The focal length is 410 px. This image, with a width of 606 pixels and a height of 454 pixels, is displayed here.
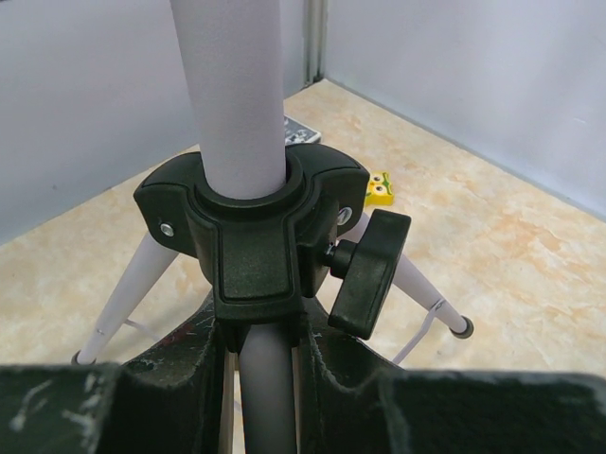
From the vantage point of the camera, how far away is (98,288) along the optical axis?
45.8 centimetres

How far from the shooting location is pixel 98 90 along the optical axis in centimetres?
54.1

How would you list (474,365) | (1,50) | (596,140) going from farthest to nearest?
(596,140), (1,50), (474,365)

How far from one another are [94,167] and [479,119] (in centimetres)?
58.6

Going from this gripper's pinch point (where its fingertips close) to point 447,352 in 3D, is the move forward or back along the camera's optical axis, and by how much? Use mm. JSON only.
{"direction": "forward", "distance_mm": 271}

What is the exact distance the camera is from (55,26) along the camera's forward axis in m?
0.46

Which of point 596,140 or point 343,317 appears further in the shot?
point 596,140

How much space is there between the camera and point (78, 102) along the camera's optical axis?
53.0 cm

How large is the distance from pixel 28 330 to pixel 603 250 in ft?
2.20

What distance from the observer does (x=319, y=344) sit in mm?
86

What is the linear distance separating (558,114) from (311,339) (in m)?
0.60

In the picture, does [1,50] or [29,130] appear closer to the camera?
[1,50]

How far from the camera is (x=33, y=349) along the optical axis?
0.41 metres

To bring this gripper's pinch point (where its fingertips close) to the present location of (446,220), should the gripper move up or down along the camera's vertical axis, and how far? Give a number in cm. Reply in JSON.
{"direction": "up", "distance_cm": 2.9}

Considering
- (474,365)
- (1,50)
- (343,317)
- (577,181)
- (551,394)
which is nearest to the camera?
(551,394)

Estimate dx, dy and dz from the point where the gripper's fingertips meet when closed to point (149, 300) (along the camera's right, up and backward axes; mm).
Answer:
(-160, -61, -301)

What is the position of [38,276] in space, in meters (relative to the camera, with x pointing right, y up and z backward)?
(-0.316, -0.059, -0.466)

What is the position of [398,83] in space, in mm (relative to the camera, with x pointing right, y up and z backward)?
(160, 242, -703)

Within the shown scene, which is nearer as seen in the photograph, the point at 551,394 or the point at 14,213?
the point at 551,394

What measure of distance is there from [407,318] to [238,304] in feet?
1.24

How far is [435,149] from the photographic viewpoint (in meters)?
0.64

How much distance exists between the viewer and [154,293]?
455 millimetres

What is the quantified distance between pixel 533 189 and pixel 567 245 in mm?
98

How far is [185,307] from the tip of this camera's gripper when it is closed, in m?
0.33

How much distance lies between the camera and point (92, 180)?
60.3 centimetres

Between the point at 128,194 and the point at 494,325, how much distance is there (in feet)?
1.60

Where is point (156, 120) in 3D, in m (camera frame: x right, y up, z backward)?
(-0.231, 0.168, -0.632)
